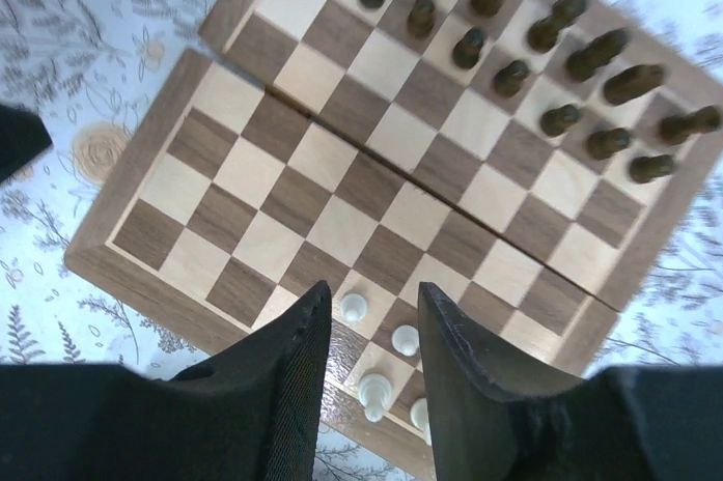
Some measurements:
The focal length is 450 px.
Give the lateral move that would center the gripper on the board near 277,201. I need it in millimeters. left 56 millimeters
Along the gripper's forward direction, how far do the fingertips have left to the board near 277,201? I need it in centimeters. 9.5 centimeters
